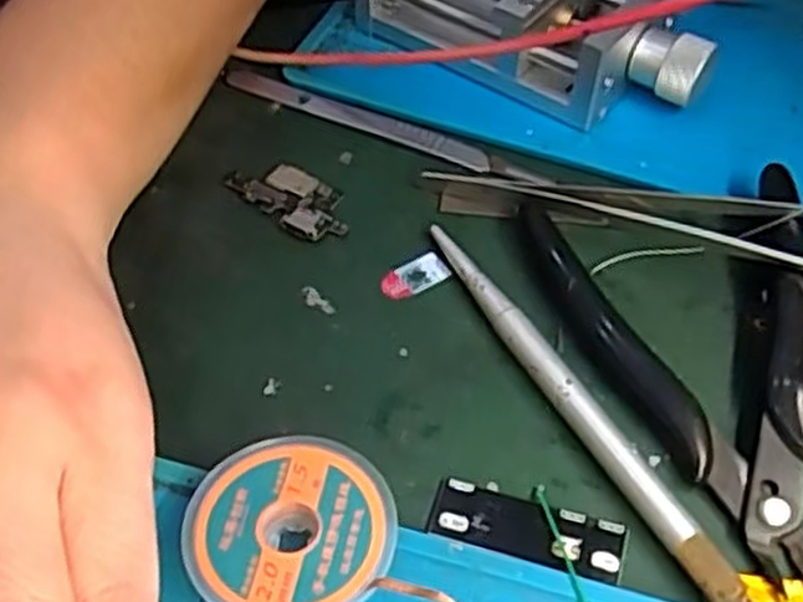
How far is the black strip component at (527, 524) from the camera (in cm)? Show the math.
Edges: (432, 505), (623, 557)
Actual size ≈ 4.6 cm
Apparent size = √((623 - 432)² + (557 - 505)²) = 198 px
Focal length ≈ 920 px
Distance from the camera = focal length · actual size / apparent size = 920 · 4.6 / 198 = 21.4 cm
